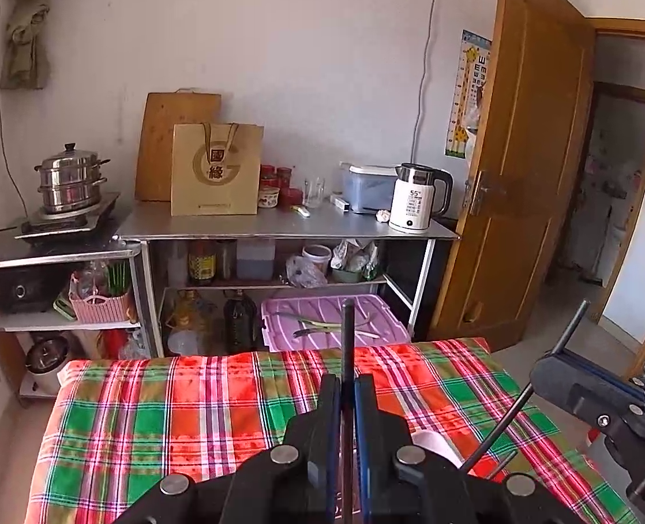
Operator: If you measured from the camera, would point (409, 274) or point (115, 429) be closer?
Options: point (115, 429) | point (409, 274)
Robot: point (115, 429)
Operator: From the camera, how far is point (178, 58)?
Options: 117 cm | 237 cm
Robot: 117 cm
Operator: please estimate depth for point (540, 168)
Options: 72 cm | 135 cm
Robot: 135 cm
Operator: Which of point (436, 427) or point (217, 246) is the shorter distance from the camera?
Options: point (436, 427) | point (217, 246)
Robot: point (436, 427)
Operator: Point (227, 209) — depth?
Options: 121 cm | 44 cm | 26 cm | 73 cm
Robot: 121 cm
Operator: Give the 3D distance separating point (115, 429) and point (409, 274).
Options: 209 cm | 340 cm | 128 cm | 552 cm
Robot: 128 cm
